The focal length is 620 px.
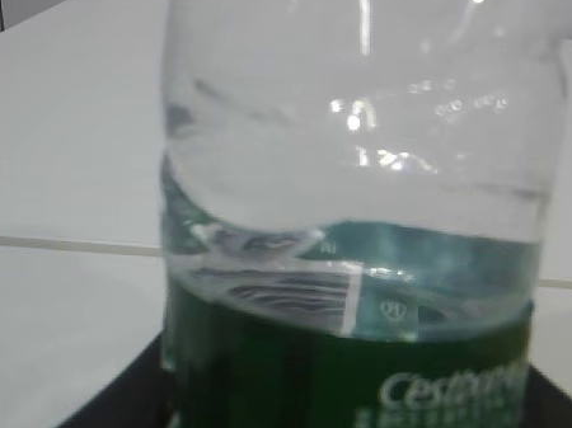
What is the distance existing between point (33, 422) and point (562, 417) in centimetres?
14.0

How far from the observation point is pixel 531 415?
82mm

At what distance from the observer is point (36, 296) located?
218 mm

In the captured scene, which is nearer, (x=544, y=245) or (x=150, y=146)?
(x=544, y=245)

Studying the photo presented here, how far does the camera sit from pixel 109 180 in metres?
0.300

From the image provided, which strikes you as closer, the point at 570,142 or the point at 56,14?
the point at 570,142

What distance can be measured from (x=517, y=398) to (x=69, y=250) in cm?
19.8

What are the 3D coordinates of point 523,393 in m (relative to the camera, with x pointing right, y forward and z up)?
(0.033, 0.086, -0.025)

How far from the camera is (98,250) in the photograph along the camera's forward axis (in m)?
0.247

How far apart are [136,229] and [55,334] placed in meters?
0.070

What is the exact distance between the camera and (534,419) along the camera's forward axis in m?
0.081

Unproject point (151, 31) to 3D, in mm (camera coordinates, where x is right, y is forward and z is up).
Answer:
(-120, 567, 165)

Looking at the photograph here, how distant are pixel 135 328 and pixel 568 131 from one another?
352 millimetres

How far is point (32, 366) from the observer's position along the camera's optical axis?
0.621 ft

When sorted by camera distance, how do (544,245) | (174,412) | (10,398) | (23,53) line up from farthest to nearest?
(23,53) > (544,245) > (10,398) > (174,412)

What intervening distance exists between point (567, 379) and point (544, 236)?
0.103 meters

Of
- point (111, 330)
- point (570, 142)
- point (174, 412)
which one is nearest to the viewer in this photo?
point (174, 412)

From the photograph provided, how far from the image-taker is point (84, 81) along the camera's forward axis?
425 mm

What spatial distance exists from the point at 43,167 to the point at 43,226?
5.8 centimetres

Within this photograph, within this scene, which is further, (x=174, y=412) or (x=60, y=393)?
(x=60, y=393)

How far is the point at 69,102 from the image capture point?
1.275ft

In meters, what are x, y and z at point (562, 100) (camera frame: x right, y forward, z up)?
(0.226, 0.501, 0.093)

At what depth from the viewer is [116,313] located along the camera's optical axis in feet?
0.702
